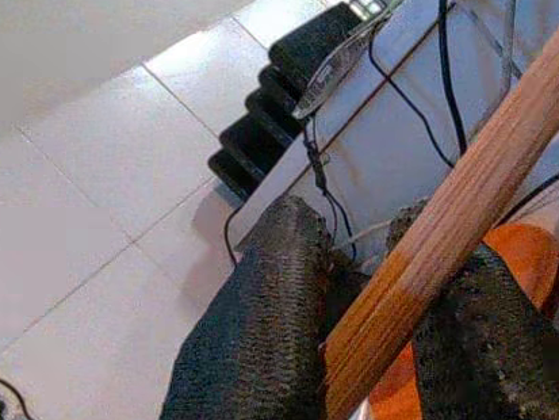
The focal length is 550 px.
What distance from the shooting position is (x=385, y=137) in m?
0.611

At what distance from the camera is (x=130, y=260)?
3.017 ft

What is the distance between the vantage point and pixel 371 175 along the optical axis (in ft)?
2.194

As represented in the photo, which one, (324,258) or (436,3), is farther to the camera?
(436,3)

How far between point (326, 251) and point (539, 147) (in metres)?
0.038

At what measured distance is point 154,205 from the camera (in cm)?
97.0

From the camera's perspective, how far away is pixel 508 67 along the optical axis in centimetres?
45.3

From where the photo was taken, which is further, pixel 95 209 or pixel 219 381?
pixel 95 209

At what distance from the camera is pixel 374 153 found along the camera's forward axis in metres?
0.641

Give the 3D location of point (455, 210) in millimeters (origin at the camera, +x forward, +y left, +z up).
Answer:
(81, -27, 0)

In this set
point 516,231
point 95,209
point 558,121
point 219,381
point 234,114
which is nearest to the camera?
point 219,381

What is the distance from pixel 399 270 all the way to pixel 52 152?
3.116 feet

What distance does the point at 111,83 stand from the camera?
3.367 feet

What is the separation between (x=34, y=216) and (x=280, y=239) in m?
0.892

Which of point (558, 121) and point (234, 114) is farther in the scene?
point (234, 114)

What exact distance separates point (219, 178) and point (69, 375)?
0.379 meters

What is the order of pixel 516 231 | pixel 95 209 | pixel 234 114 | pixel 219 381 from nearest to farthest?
pixel 219 381
pixel 516 231
pixel 95 209
pixel 234 114

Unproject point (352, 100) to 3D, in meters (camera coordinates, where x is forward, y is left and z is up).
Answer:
(0.601, -0.083, 0.122)

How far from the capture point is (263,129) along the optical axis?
87.7 centimetres

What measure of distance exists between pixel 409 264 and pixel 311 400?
0.027 m

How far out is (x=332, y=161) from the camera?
0.702 m

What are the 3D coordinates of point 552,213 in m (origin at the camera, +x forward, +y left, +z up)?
(0.462, -0.242, -0.003)

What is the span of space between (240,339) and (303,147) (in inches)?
25.68
